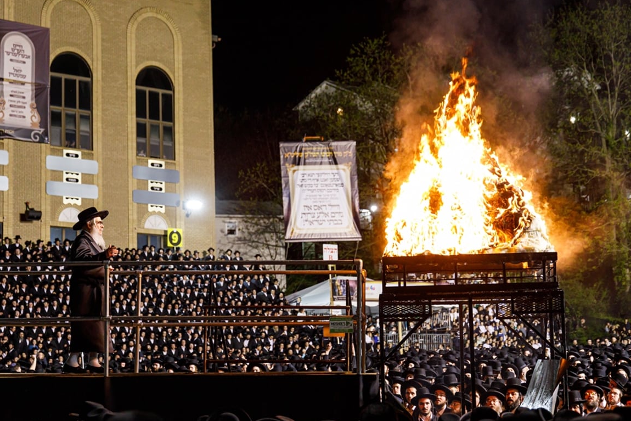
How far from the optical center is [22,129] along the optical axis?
2481cm

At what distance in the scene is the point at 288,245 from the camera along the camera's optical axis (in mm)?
42950

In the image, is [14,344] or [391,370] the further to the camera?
[14,344]

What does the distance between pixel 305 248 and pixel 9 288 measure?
28020 mm

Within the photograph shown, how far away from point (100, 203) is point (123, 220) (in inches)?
42.0

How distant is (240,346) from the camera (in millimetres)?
20911

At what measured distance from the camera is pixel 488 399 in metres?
10.6

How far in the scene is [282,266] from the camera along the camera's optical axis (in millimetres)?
43737

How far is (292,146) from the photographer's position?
20841 millimetres

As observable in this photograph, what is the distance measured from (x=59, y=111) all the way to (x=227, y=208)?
20817mm

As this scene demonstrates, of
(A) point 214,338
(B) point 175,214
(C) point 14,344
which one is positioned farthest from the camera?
(B) point 175,214

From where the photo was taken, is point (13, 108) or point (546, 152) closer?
point (13, 108)

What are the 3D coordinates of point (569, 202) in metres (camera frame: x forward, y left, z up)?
(38.54, -11.40, 0.35)

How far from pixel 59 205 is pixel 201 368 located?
17.6 meters

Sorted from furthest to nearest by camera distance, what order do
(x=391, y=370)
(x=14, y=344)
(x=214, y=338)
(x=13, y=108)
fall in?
(x=13, y=108), (x=14, y=344), (x=391, y=370), (x=214, y=338)

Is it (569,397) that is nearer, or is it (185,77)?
(569,397)

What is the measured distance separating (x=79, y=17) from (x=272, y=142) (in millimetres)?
22869

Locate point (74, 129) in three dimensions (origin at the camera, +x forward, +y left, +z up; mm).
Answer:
(32593, 9142, 3058)

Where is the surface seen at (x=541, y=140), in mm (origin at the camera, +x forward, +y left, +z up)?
(38694, -10186, 3144)

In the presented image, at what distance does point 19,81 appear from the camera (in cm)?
2474

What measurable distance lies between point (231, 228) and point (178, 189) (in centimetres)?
1548

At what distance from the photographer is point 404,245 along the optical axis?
36.8 ft

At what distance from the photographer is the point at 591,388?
37.3 feet
